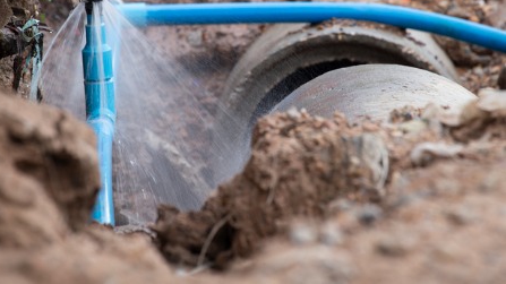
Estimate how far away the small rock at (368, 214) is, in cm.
156.3
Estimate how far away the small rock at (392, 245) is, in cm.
137.7
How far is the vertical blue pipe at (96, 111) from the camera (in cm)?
230.1
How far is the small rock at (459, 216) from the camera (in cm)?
146.6
